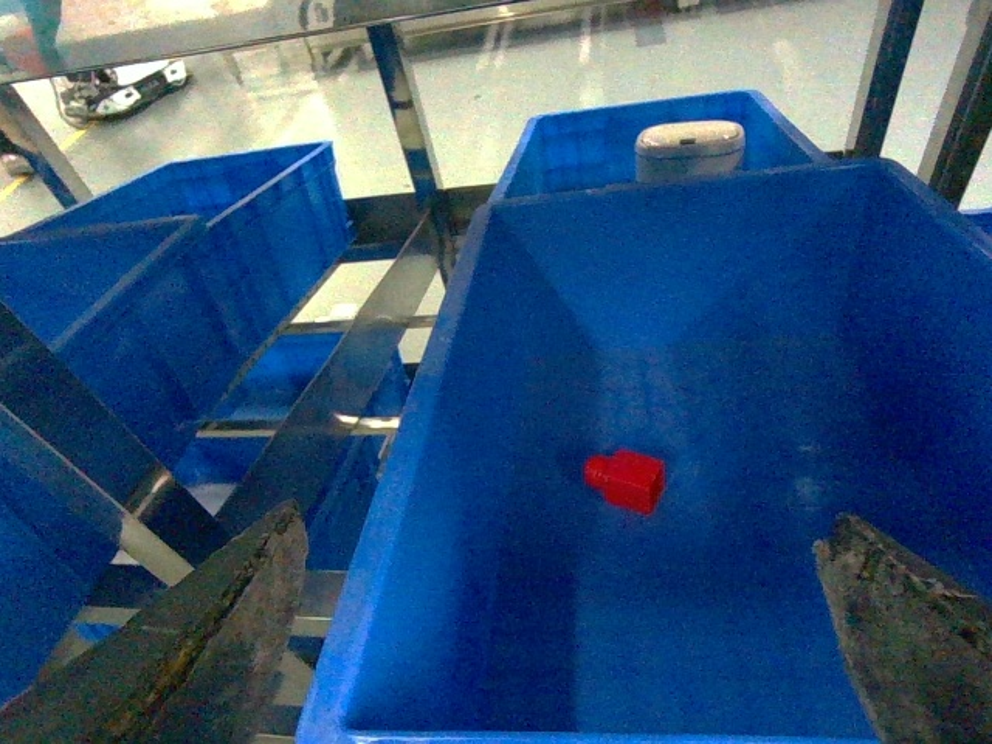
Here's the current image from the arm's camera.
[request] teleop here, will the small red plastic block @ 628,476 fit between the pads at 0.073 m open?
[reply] yes
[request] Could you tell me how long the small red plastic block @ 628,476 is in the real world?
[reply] Around 0.061 m long.
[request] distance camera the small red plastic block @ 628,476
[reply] Approximately 0.462 m.
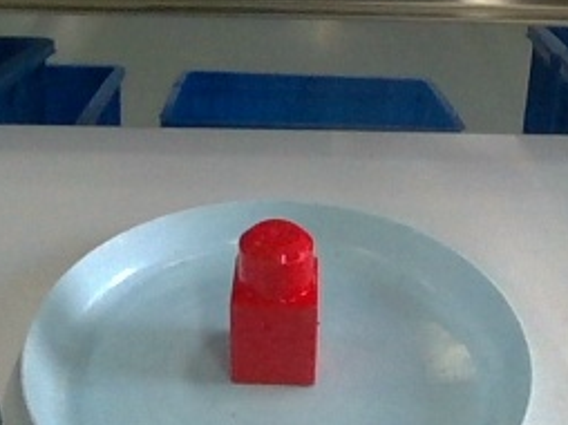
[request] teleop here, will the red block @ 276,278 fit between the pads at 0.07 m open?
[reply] yes
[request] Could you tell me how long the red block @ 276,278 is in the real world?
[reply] Around 0.061 m long.
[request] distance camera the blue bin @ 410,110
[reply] Approximately 1.316 m.
